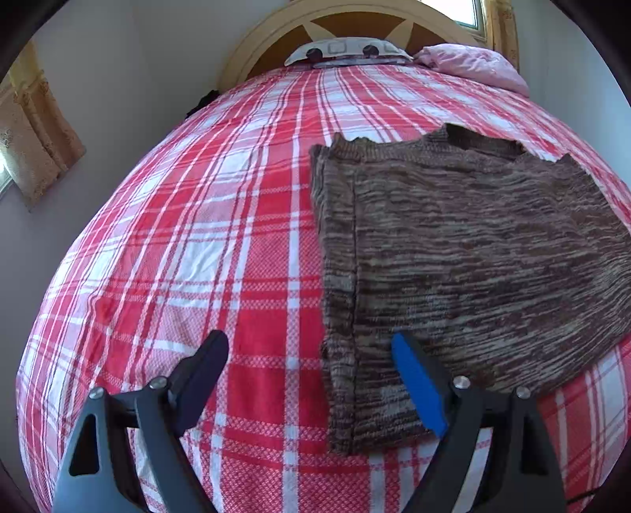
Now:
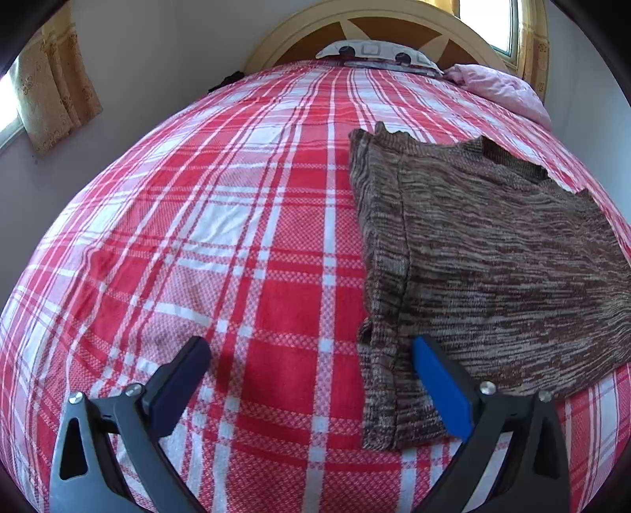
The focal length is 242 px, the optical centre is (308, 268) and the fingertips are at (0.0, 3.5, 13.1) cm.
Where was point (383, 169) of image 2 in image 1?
[338, 185]
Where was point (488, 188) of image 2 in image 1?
[454, 179]
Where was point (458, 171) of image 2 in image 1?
[421, 167]
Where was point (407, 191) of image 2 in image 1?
[361, 204]
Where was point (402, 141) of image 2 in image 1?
[360, 149]
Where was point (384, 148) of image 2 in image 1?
[341, 160]
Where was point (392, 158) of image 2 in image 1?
[348, 170]
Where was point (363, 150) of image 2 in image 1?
[320, 166]
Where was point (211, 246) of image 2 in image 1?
[193, 284]
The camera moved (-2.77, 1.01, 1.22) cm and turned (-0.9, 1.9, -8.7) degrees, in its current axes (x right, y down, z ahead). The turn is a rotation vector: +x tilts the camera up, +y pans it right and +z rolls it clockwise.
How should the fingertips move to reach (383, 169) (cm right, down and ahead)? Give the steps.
In image 1: (338, 185)
Lens distortion: too large to triangulate
Depth ≈ 15.4 cm
Right of the camera ≈ 5.3 cm
Down from the camera ≈ -7.0 cm
From the fingertips = (right, down, depth) − fingertips = (5.3, -7.0, 15.4) − (0.0, 3.5, 13.1) = (5.3, -10.5, 2.3) cm
Between the fingers? no
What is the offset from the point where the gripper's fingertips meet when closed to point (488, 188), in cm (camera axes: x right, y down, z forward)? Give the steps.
In image 1: (454, 179)
Lens distortion: too large to triangulate
Depth ≈ 16.1 cm
Right of the camera ≈ 15.9 cm
Down from the camera ≈ -7.1 cm
From the fingertips = (right, down, depth) − fingertips = (15.9, -7.1, 16.1) − (0.0, 3.5, 13.1) = (15.9, -10.6, 3.0) cm
Between the fingers? no
